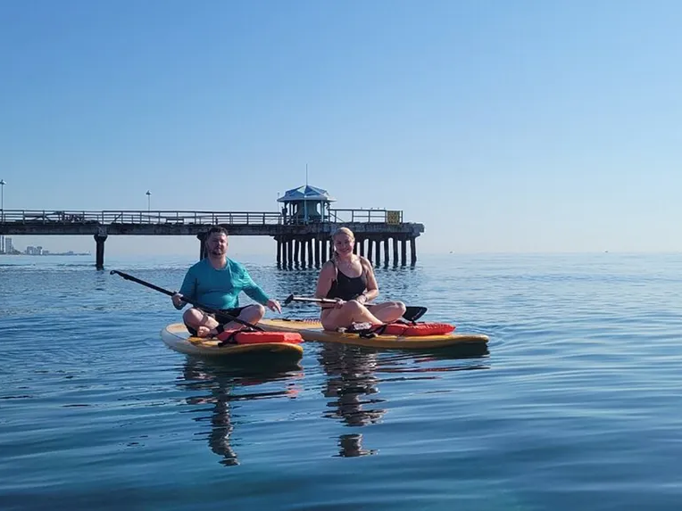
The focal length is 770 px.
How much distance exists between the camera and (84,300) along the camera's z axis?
20.4 meters

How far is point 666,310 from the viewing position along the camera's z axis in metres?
16.1

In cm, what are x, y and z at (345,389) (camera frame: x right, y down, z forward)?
(4, 120, 693)

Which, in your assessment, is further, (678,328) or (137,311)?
(137,311)

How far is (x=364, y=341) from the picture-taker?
31.9 feet

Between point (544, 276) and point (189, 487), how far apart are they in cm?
3672

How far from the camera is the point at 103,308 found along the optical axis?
1789cm

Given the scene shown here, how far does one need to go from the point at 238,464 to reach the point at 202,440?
2.21 ft

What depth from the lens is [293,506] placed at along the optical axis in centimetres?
368

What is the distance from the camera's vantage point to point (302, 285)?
2826 cm

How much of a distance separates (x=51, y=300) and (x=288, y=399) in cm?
1586

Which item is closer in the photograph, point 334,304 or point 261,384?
point 261,384

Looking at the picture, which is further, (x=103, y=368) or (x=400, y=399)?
(x=103, y=368)

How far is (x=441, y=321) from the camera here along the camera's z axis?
14.8 metres

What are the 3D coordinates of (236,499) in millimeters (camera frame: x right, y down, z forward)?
(-515, 1200, 3774)

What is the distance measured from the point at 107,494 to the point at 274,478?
86 cm

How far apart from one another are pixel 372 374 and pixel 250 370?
1.29m

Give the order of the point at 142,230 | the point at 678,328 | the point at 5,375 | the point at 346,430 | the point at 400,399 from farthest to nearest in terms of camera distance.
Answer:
the point at 142,230 → the point at 678,328 → the point at 5,375 → the point at 400,399 → the point at 346,430

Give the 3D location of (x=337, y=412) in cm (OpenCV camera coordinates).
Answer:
(-2, 120, 588)

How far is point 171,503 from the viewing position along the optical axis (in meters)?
3.73

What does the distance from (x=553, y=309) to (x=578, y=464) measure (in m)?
13.2

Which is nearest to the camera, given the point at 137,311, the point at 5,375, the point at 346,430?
the point at 346,430

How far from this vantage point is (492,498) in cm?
375
